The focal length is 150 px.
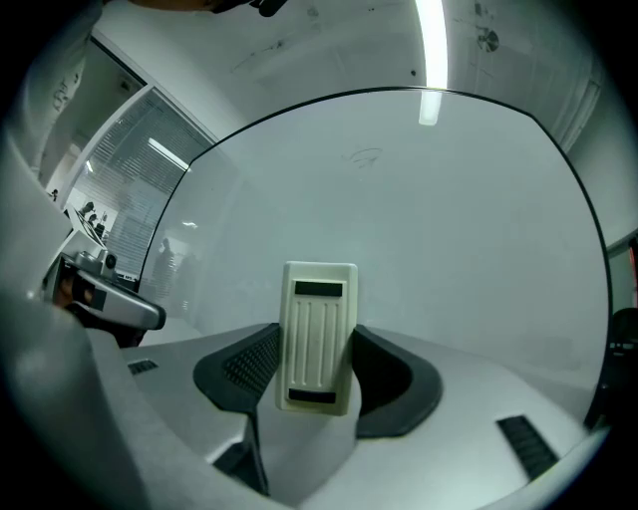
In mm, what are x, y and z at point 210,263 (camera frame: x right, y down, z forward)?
(-169, 17, 204)

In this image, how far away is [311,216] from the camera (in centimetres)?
16.6

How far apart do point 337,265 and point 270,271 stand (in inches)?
3.51

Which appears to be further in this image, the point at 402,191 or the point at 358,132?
the point at 358,132

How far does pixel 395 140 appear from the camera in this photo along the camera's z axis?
16.2cm

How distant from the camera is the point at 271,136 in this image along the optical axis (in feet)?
0.896

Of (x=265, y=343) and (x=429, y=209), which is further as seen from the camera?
(x=429, y=209)

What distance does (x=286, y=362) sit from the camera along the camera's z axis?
0.089 metres

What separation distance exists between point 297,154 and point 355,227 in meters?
0.165

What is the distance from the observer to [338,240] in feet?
0.478

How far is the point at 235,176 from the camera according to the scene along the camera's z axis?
0.263 m

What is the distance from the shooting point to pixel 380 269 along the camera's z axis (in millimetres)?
124

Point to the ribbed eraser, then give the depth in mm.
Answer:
[318,334], 92 mm

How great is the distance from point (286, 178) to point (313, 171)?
4.2 centimetres

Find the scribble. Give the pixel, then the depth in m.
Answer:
[361, 157], 0.170 m

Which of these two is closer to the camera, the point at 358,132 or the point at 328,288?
the point at 328,288

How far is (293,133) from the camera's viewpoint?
0.245 m

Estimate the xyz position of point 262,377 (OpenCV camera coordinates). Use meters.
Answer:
(-0.032, 0.071, 0.068)

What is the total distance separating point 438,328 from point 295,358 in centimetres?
11.1
